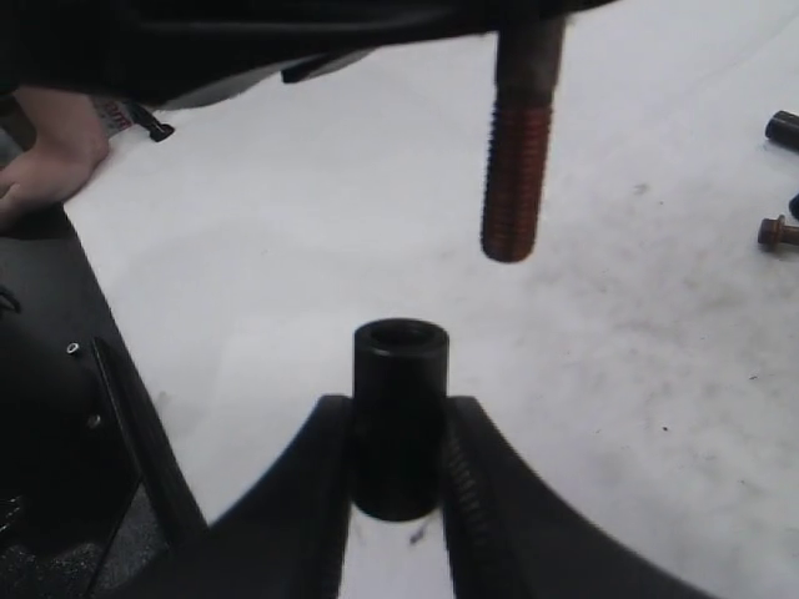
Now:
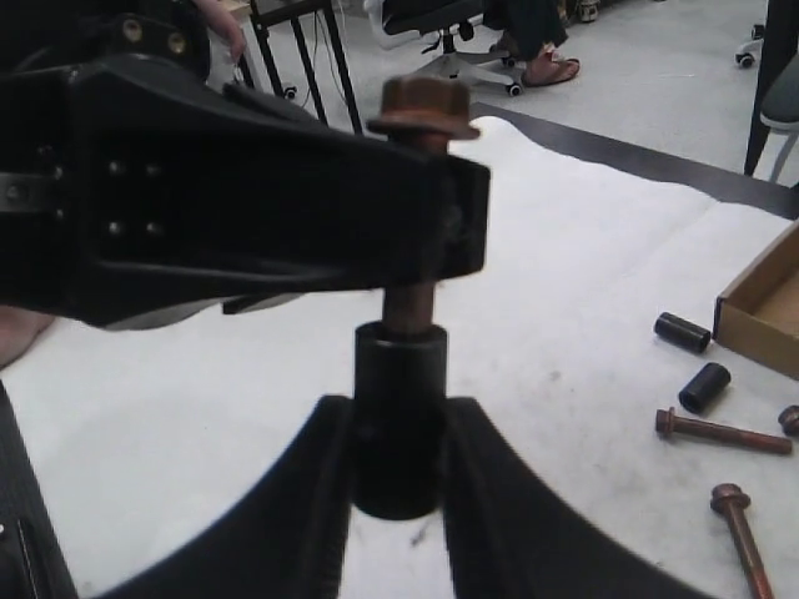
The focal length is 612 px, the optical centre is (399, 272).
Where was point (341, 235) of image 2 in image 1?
moved
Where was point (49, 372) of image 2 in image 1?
[109, 203]
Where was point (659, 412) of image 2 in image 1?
[766, 221]
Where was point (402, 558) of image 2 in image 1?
[468, 372]
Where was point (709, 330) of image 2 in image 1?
out of view
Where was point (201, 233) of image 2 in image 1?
out of view
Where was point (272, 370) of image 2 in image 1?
[329, 194]
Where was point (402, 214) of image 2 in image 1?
moved
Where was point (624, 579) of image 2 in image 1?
on the gripper
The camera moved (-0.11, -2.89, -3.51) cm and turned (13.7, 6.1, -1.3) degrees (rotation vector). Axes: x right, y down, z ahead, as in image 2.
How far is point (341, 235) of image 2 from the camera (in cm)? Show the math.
Match in image 1: it moved, so can't triangulate
Depth by eye ≈ 11.1 cm
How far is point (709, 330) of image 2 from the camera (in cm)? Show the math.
Match in image 1: out of view, so can't triangulate
Depth by eye ≈ 45.4 cm
